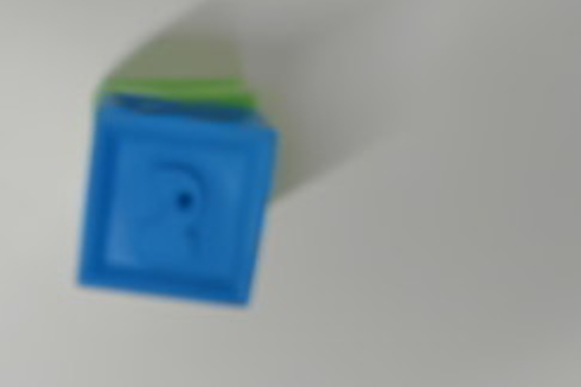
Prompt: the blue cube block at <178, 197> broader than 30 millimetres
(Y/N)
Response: Y

